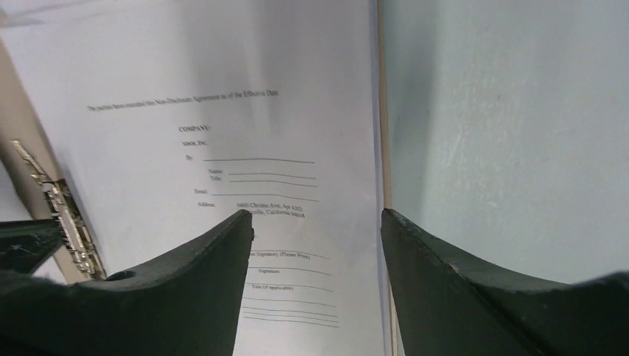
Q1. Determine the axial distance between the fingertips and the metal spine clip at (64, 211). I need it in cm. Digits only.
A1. 3.9

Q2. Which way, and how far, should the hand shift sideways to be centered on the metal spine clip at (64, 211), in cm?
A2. left: 17.4

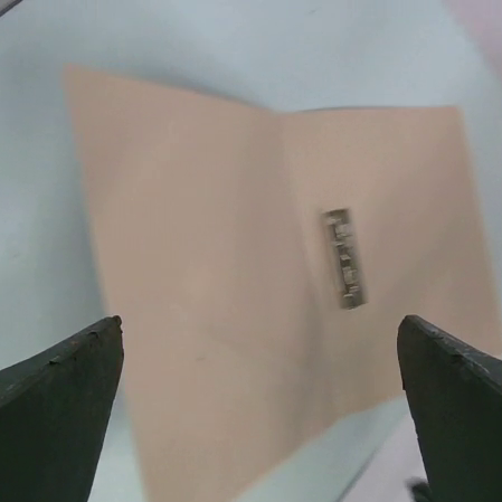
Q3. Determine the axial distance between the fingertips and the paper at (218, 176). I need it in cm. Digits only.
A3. 26.4

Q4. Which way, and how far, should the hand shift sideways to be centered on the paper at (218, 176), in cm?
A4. left: 3.8

